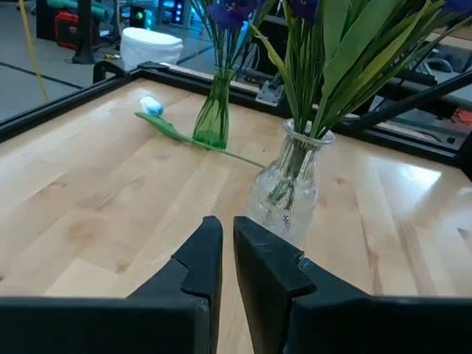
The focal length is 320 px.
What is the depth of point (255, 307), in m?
0.079
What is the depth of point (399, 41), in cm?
20.0
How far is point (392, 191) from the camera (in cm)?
52.1
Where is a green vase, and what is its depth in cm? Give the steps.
Location: (211, 122)
Opposite edges: (208, 143), (227, 69)
Apparent size = sqrt((227 - 208)^2 + (143 - 69)^2) = 76 px
Real size: about 11.9 cm
Depth = focal length * real size / apparent size = 320 * 11.9 / 76 = 50.1 cm
